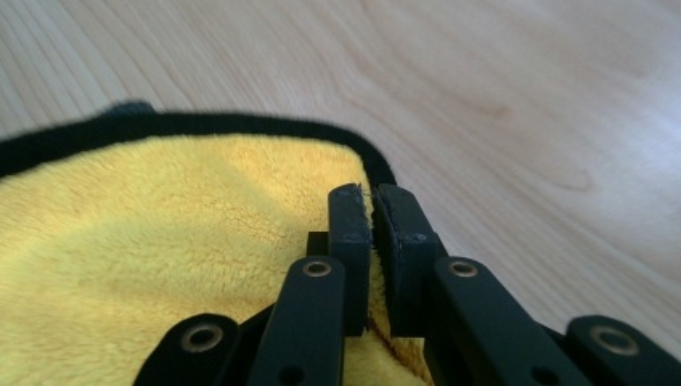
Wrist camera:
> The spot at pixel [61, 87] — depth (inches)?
The camera sees the spot at pixel [61, 87] at a depth of 5.9 in.
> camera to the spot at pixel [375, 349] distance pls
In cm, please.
Along the camera's viewing axis, the spot at pixel [375, 349] is 8.5 cm out.
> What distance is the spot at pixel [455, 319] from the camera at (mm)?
The range from the camera to the spot at pixel [455, 319] is 61 mm.
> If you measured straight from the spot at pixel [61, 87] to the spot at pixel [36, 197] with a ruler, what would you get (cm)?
Straight-line distance, the spot at pixel [61, 87] to the spot at pixel [36, 197]: 6.9 cm.
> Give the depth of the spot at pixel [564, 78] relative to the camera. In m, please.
The z-distance from the camera to the spot at pixel [564, 78] is 0.149 m.
